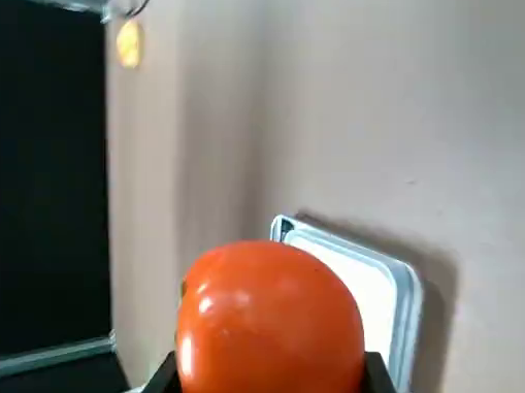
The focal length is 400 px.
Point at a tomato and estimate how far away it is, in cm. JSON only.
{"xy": [269, 351], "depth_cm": 11.1}
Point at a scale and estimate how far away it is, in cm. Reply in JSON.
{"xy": [365, 277], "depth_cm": 30.4}
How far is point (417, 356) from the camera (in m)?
0.316
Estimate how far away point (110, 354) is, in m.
1.385
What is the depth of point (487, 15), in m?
0.251
